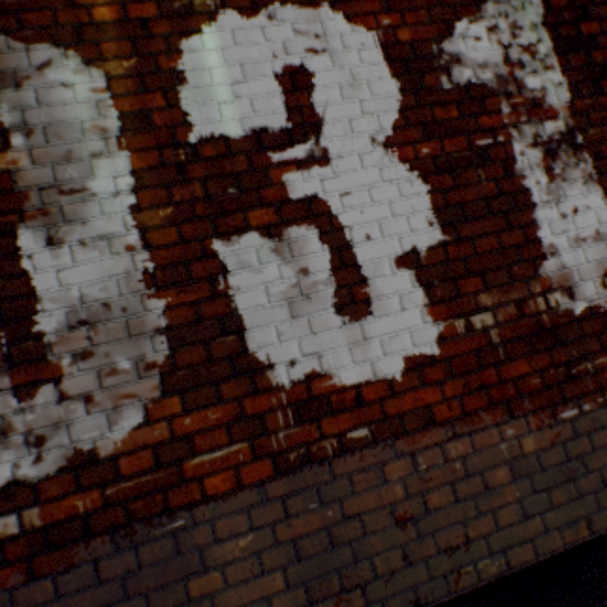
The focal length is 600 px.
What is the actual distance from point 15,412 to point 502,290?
7.56 feet

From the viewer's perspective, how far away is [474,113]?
3161mm

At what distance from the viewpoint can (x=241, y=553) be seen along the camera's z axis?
8.49 feet

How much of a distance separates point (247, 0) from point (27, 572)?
8.95ft

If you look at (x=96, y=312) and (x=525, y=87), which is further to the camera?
(x=525, y=87)

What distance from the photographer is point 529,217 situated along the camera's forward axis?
315 cm

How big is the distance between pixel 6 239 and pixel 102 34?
3.45 ft

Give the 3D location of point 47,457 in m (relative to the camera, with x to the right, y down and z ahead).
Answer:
(-1.02, 0.61, 2.47)

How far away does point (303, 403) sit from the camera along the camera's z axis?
2.74 metres

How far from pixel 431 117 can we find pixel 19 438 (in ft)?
8.01

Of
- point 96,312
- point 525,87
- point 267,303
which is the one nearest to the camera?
point 96,312

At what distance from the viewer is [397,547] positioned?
108 inches

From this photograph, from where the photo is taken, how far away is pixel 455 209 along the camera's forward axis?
10.0 ft

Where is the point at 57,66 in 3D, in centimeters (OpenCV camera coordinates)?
(-111, -108, 270)

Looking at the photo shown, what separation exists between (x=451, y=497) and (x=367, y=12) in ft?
8.14

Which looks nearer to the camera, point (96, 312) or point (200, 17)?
point (96, 312)

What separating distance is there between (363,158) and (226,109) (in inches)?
28.0

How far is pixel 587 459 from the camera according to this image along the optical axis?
3018 mm

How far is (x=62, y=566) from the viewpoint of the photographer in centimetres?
243

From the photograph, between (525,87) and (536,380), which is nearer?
(536,380)

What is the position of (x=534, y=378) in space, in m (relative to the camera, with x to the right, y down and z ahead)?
(1.17, 0.37, 3.01)

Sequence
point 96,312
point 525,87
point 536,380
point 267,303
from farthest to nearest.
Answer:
point 525,87
point 536,380
point 267,303
point 96,312

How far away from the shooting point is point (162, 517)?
8.33ft
